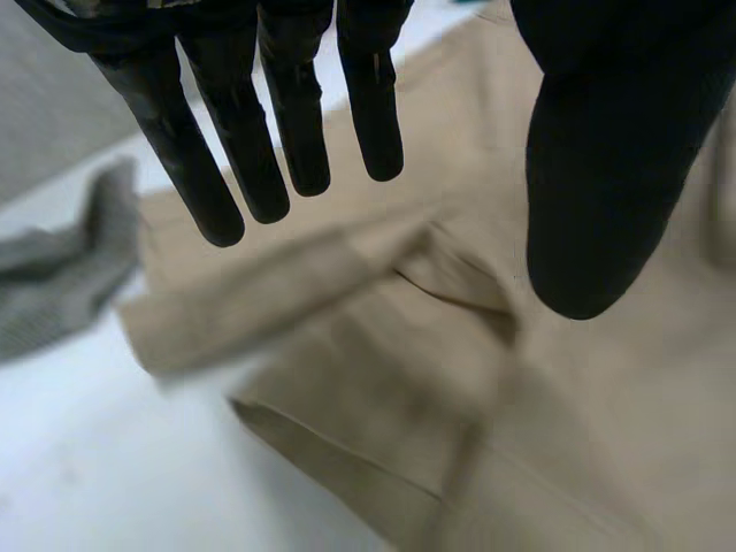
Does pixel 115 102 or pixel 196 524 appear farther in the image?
pixel 115 102

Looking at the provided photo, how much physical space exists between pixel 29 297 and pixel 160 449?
0.745 feet

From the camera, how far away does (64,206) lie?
0.562 m

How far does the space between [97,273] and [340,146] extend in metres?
0.234

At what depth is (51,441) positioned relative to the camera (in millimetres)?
253

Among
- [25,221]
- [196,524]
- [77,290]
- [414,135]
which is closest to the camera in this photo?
[196,524]

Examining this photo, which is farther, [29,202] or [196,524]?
[29,202]

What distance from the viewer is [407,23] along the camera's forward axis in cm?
69.0

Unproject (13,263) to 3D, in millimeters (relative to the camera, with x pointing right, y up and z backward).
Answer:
(-295, 13, -371)

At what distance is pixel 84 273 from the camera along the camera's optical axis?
362 mm

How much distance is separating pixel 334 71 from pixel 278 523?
57.7 centimetres

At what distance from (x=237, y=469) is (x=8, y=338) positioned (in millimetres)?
222

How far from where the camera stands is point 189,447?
0.744ft

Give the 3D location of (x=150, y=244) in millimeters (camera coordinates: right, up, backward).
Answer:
(-183, 30, -377)

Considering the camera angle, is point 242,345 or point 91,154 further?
point 91,154

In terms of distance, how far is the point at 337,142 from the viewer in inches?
17.07

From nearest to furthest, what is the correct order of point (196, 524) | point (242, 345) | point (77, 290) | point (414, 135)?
point (196, 524)
point (242, 345)
point (77, 290)
point (414, 135)

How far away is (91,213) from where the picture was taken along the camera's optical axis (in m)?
0.419

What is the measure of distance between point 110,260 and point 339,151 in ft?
0.709

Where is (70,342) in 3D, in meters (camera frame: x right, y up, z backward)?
(-0.208, -0.043, -0.312)

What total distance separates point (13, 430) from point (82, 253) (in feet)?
0.585

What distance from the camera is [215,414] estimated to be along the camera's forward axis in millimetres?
238

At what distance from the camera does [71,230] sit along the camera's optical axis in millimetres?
404
